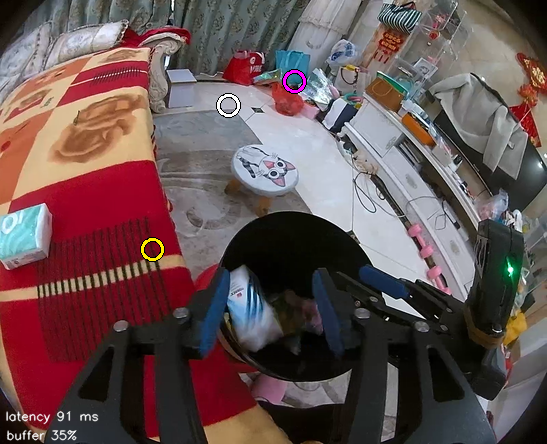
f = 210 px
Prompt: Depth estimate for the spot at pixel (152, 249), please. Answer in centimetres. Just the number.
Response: 16.3

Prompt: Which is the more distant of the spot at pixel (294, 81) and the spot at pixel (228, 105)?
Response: spot at pixel (294, 81)

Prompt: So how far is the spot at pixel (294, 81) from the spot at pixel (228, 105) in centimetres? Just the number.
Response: 78.0

